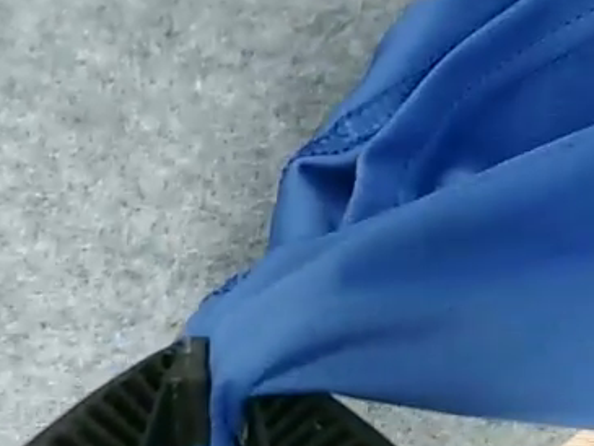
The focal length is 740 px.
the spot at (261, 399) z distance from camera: 4.6 in.
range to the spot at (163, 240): 6.8 in.
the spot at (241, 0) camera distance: 5.9 in.
